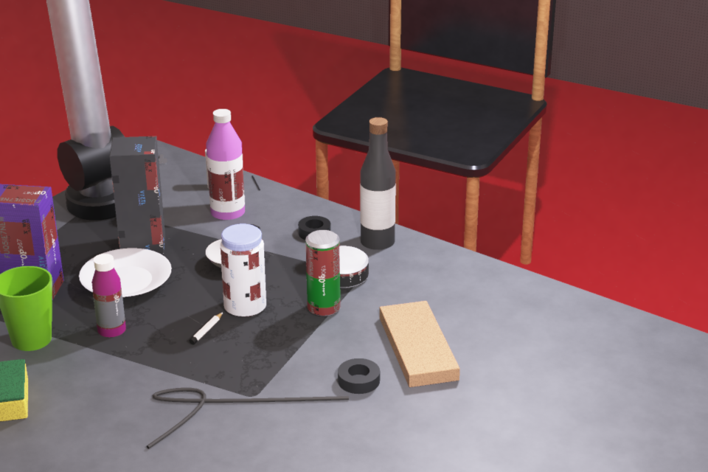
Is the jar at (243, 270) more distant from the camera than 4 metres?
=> No
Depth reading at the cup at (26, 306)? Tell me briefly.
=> It's about 1.99 metres away.
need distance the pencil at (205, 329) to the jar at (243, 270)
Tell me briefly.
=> ~0.11 metres
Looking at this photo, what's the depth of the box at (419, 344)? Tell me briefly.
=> Its depth is about 2.01 metres.
